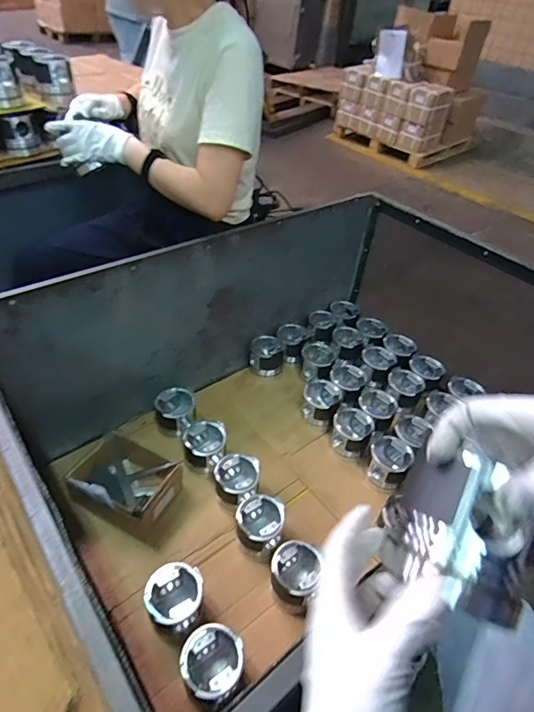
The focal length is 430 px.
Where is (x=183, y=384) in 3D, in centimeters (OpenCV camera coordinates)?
(-22.0, 7.4, 113.3)

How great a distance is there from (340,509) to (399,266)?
4.792ft

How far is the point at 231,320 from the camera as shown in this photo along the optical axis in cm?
118.7

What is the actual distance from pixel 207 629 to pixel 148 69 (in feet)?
3.789

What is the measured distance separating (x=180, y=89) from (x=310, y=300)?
2.256 ft

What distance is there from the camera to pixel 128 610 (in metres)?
0.808

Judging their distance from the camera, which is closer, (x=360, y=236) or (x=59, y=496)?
(x=59, y=496)

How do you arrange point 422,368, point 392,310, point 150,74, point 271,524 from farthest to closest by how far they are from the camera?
point 392,310, point 422,368, point 150,74, point 271,524

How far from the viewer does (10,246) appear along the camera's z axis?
3.875 feet

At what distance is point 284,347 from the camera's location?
4.053 feet

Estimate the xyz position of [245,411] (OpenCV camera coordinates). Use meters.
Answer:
(-0.057, 0.147, 1.138)

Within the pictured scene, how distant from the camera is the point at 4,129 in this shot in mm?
1108

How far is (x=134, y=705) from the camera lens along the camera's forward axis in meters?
0.360

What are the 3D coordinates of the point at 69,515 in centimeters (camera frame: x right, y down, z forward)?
(-42.5, 34.2, 92.5)

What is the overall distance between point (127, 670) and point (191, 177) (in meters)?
0.827

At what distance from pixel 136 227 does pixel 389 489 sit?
91.2cm

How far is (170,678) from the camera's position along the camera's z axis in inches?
28.95

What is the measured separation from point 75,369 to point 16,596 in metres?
0.431

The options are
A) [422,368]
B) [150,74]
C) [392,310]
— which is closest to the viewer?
[150,74]

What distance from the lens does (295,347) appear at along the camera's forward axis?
4.090ft

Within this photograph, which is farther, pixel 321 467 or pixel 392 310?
pixel 392 310

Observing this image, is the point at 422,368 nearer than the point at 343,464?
No

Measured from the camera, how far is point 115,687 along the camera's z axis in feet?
1.207
